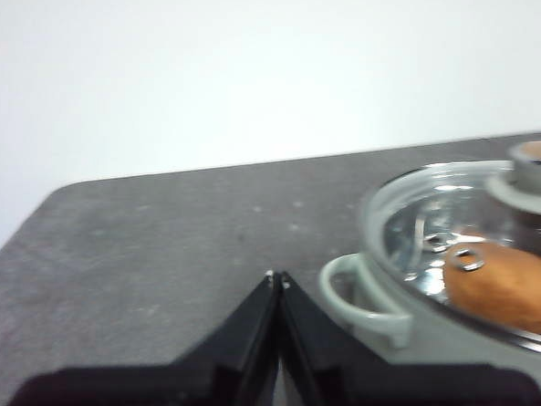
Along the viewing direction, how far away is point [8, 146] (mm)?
Around 754 millimeters.
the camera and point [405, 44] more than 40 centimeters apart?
yes
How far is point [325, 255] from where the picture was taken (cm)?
That's 51.9 centimeters.
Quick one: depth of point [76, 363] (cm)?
About 39.4 centimeters from the camera.
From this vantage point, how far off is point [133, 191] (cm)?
Maybe 74.5 centimeters.
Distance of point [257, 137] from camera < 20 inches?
no
